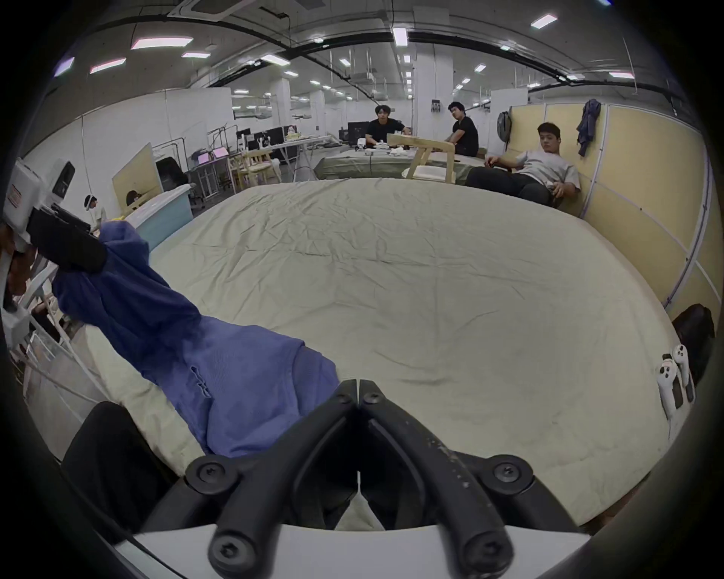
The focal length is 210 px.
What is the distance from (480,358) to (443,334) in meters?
0.060

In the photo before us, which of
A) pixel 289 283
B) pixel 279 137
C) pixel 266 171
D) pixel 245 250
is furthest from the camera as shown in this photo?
pixel 279 137

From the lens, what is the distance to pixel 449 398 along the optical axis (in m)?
0.203

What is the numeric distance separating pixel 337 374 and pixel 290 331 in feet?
0.320

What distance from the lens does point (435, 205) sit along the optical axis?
2.130 ft

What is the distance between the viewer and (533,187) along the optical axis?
92.1 cm

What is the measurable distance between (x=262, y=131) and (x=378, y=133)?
455.7 cm

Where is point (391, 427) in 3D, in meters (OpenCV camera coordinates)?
(0.010, 0.047, 0.063)

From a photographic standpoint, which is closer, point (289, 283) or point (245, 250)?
point (289, 283)

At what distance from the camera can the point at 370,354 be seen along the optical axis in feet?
0.842

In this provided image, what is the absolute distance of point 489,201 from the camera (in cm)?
71.9

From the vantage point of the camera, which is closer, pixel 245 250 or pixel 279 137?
pixel 245 250

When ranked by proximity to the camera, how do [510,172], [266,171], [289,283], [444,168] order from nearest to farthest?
[289,283]
[510,172]
[444,168]
[266,171]

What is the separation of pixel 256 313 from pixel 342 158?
190.0cm

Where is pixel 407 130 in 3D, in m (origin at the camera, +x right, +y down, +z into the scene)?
(0.679, -2.382, 2.576)

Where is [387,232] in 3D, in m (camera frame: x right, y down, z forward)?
(0.059, -0.137, 0.499)

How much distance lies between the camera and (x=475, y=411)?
0.187 m

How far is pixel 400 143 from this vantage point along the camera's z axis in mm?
1113

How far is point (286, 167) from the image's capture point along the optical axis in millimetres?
5509

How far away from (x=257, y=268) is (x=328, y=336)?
24.4 centimetres

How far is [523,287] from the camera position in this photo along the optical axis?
332 mm

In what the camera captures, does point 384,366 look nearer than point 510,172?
Yes

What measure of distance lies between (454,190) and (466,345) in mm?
786
